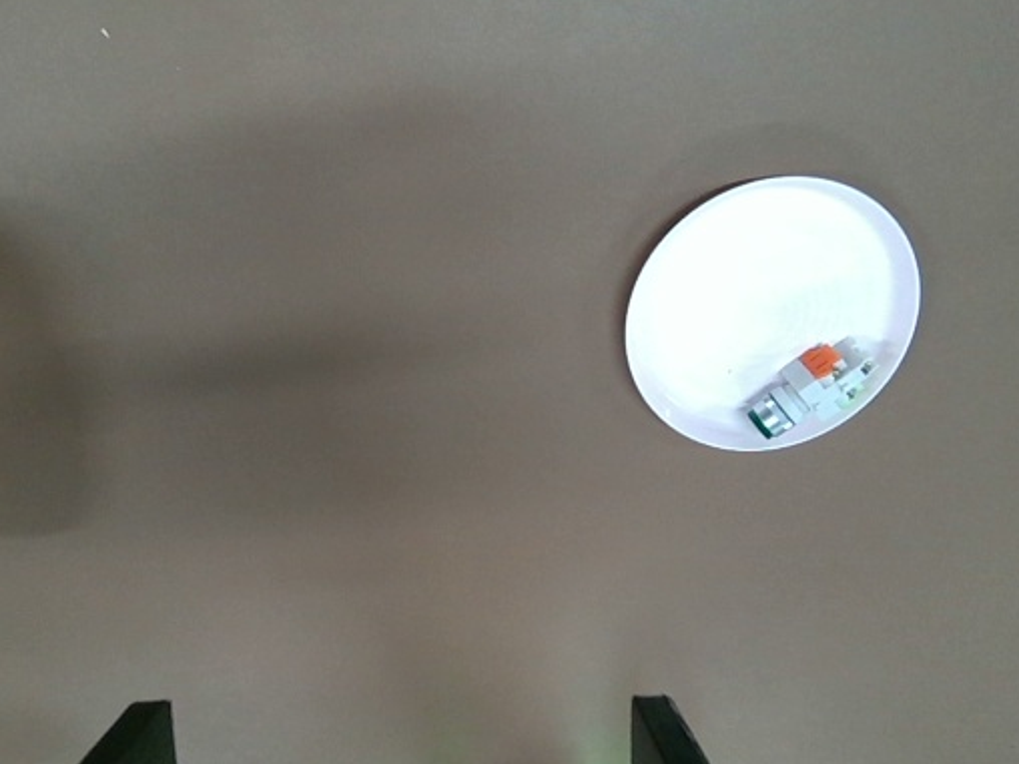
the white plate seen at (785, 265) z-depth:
492 millimetres
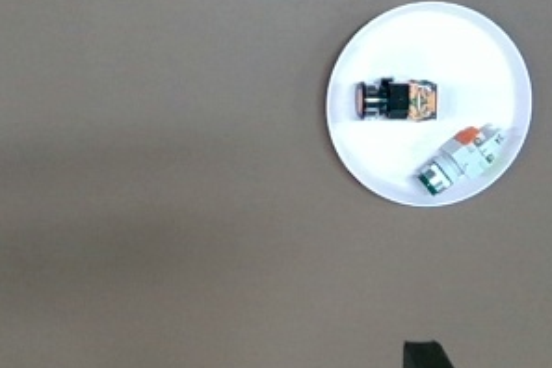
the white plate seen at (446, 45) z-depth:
649 millimetres
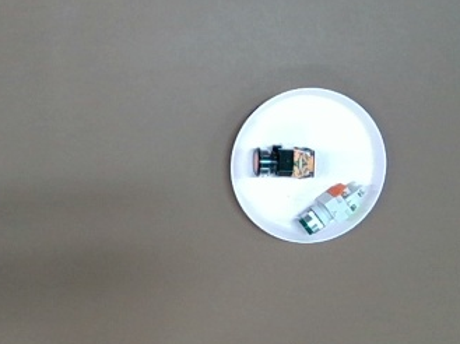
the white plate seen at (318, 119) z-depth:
643 millimetres
